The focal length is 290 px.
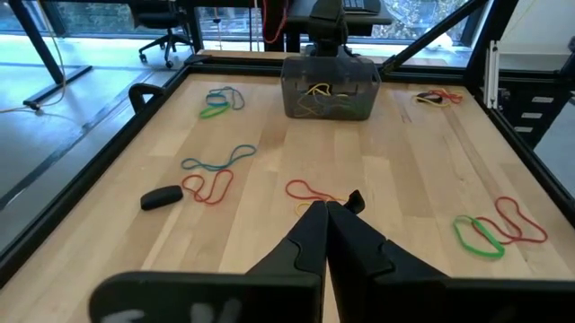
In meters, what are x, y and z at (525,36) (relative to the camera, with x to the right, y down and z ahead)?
(2.048, -1.118, 2.508)

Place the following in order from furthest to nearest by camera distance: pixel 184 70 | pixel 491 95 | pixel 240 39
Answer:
pixel 240 39, pixel 184 70, pixel 491 95

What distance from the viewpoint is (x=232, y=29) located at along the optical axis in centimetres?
298.0

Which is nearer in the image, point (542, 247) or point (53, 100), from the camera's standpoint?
point (542, 247)

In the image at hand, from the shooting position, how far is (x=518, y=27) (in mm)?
2471

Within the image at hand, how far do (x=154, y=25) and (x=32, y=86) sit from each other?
1.230 m

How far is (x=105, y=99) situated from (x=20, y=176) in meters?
0.968

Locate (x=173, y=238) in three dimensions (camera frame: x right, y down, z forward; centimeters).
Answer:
(-15.4, 9.7, 38.3)

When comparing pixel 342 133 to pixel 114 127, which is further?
pixel 114 127

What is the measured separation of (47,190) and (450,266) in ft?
6.727

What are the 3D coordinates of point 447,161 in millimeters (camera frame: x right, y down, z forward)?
(274, -6, 502)

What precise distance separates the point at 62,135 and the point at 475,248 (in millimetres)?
2541

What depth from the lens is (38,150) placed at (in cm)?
193.6

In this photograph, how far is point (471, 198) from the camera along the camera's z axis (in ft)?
1.427

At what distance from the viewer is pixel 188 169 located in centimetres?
48.5

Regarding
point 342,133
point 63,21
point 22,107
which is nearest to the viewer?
point 342,133

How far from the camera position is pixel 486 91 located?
0.651 meters

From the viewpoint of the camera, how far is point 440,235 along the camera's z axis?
1.266ft

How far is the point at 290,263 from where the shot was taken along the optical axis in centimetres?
6.2

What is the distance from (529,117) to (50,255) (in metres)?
1.015

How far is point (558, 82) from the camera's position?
2.245 feet

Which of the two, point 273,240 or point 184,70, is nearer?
point 273,240

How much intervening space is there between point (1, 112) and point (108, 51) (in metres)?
1.313
